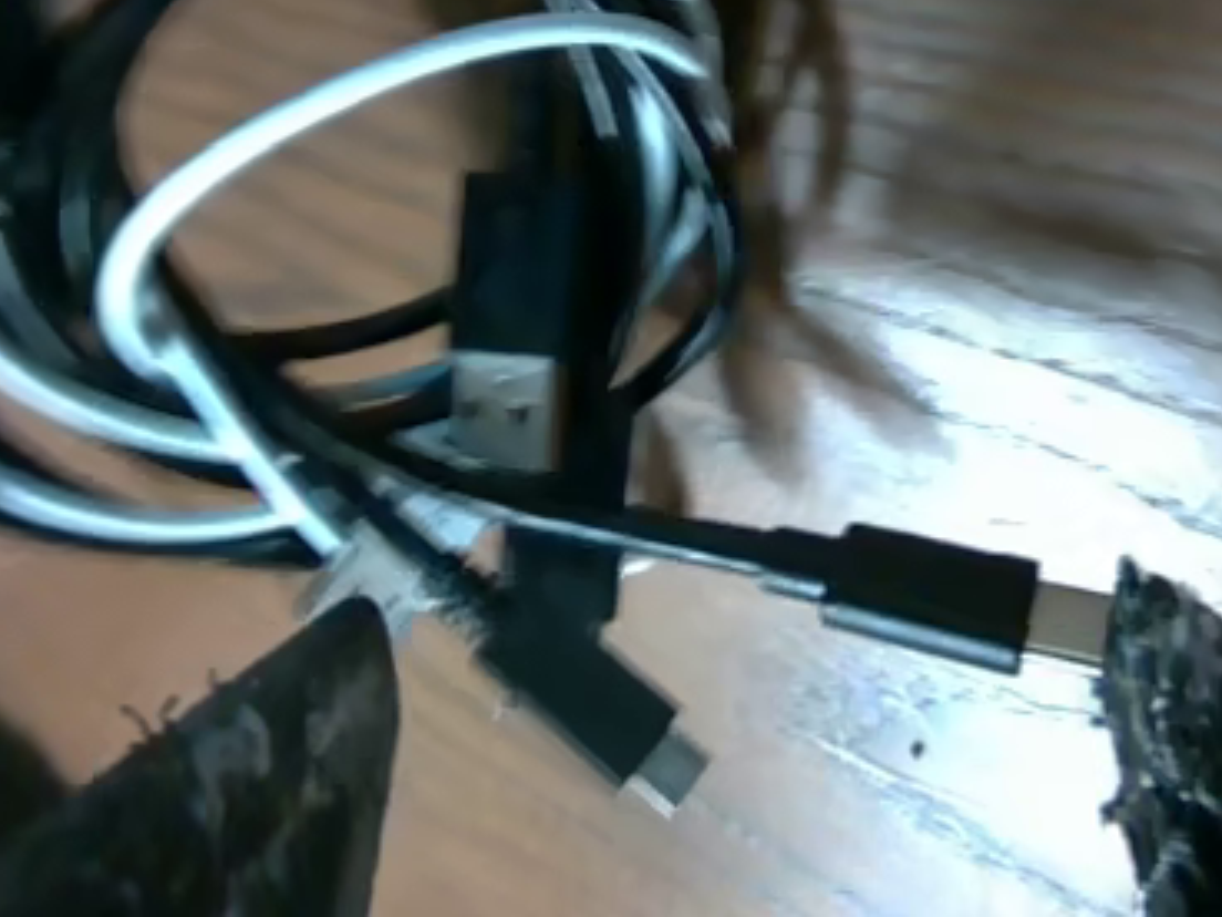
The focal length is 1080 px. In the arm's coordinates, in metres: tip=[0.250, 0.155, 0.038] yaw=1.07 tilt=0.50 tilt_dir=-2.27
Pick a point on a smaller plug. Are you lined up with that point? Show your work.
Smaller plug: at (635, 729)
Where the gripper would land: (911, 471)
Error right in the picture: about -0.013 m
Error up in the picture: about -0.012 m
Picture right, in the arm's axes = (cos(yaw), sin(yaw)) = (cos(1.07), sin(1.07)) = (0.480, 0.877)
Picture up, in the arm's axes = (-sin(yaw), cos(yaw)) = (-0.877, 0.480)
Move = error right * picture right + error up * picture up = -0.013 * (0.480, 0.877) + (-0.012) * (-0.877, 0.480) = (0.004, -0.017) m
Goal = tip + move = (0.250, 0.155) + (0.004, -0.017) = (0.254, 0.138) m
Length of the move = sqrt(0.004^2 + (-0.017)^2) = 0.017 m
Lined up (within 0.02 m)? 0.017 < 0.02, so yes
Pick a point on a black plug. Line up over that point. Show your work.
Black plug: at (928, 599)
Where the gripper would land: (911, 471)
Error right in the picture: about 0.013 m
Error up in the picture: about 0.006 m (measured in the arm's xy plane; from this camera angle, the point appears below the landing spot)
Picture right, in the arm's axes = (cos(yaw), sin(yaw)) = (cos(1.07), sin(1.07)) = (0.480, 0.877)
Picture up, in the arm's axes = (-sin(yaw), cos(yaw)) = (-0.877, 0.480)
Move = error right * picture right + error up * picture up = 0.013 * (0.480, 0.877) + 0.006 * (-0.877, 0.480) = (0.001, 0.014) m
Goal = tip + move = (0.250, 0.155) + (0.001, 0.014) = (0.251, 0.169) m
Length of the move = sqrt(0.001^2 + 0.014^2) = 0.014 m
Lined up before the move (within 0.02 m)? 0.014 < 0.02, so yes
